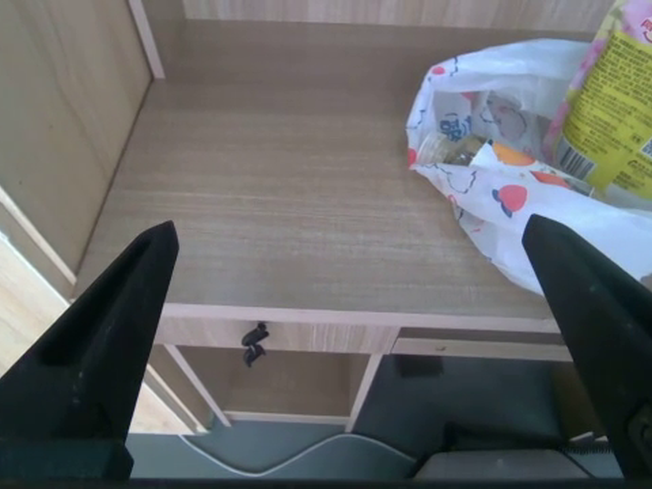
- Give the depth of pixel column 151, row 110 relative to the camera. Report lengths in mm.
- 546 mm
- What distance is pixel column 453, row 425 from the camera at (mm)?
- 1038 mm
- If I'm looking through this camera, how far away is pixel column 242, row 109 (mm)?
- 557 mm
